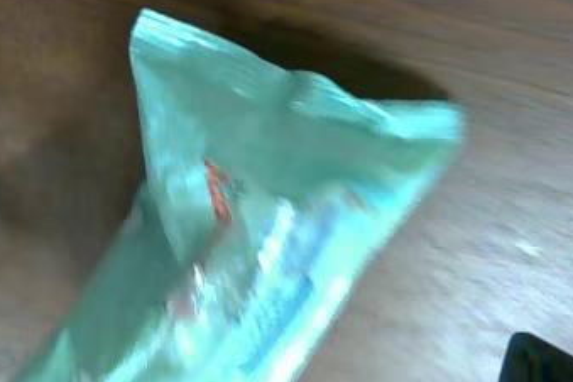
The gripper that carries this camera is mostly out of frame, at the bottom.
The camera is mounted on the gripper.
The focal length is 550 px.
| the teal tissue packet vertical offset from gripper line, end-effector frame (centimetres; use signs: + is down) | -2.0 |
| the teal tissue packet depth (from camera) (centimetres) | 12.1 |
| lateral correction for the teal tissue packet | right |
